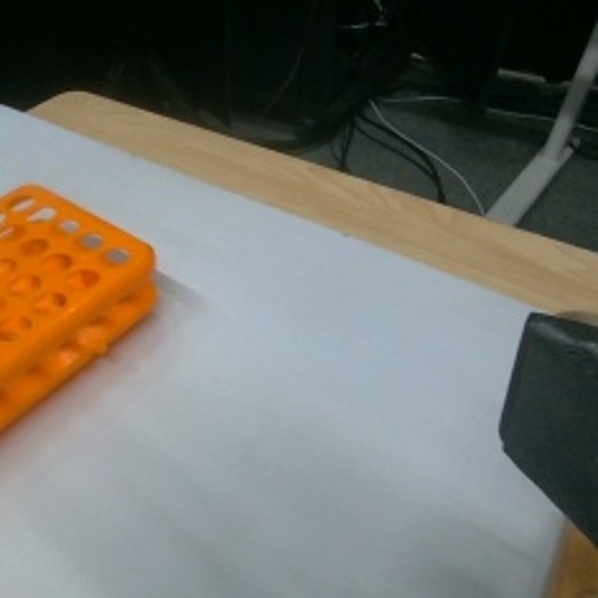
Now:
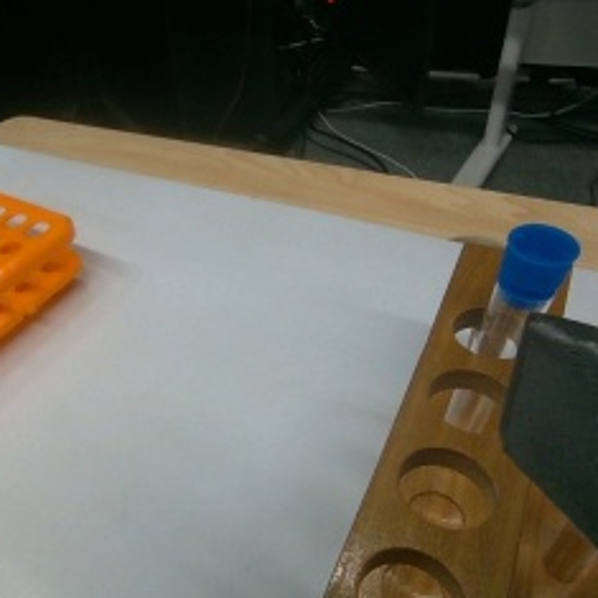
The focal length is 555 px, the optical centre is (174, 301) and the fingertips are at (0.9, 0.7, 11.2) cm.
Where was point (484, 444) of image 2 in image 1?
out of view
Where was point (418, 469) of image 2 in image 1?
out of view
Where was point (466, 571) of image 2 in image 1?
out of view
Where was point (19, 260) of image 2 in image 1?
[97, 294]
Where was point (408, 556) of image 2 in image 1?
out of view
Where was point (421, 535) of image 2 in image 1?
out of view
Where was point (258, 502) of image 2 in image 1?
out of view
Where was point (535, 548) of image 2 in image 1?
out of view
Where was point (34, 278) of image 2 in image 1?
[109, 312]
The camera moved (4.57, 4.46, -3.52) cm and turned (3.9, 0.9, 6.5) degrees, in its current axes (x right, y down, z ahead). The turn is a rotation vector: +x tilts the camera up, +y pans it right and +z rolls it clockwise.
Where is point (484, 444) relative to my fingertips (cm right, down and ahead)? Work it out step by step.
Same point in image 1: out of view, so can't triangulate
Estimated depth ≈ 14.4 cm
Right of the camera = (x − centre x) × depth / focal length = (484 − 174) × 14.4 / 555 = 8.0 cm
Down from the camera = (y − centre y) × depth / focal length = (444 − 301) × 14.4 / 555 = 3.7 cm
From the fingertips = (right, down, depth) − fingertips = (8.0, 3.7, 14.4) − (0.9, 0.7, 11.2) = (7.1, 3.0, 3.2) cm
Between the fingers? no
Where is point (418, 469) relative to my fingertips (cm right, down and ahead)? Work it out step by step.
Same point in image 1: out of view, so can't triangulate
Estimated depth ≈ 15.0 cm
Right of the camera = (x − centre x) × depth / focal length = (418 − 174) × 15.0 / 555 = 6.6 cm
Down from the camera = (y − centre y) × depth / focal length = (469 − 301) × 15.0 / 555 = 4.5 cm
From the fingertips = (right, down, depth) − fingertips = (6.6, 4.5, 15.0) − (0.9, 0.7, 11.2) = (5.7, 3.8, 3.8) cm
Between the fingers? no
